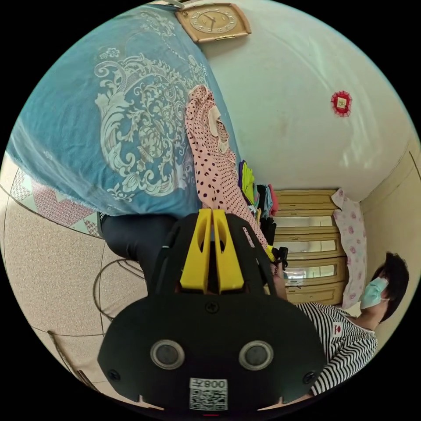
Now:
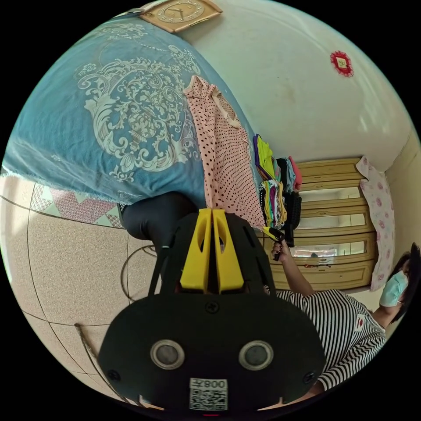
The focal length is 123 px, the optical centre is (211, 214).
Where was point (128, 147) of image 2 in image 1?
[134, 165]
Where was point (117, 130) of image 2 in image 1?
[126, 143]
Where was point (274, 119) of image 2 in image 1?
[262, 148]
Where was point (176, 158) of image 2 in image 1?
[177, 183]
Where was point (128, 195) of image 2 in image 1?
[116, 209]
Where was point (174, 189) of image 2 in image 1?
[168, 212]
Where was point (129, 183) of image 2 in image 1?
[125, 202]
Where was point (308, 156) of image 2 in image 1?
[287, 185]
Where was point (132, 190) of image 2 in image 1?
[124, 207]
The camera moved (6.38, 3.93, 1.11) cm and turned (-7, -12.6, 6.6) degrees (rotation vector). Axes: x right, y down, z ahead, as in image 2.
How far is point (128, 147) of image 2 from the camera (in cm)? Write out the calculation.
In image 1: (134, 165)
Lens distortion: too large to triangulate
Depth by eye ≈ 20.0 cm
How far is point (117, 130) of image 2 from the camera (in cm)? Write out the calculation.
In image 1: (126, 143)
Lens distortion: too large to triangulate
Depth by eye ≈ 17.3 cm
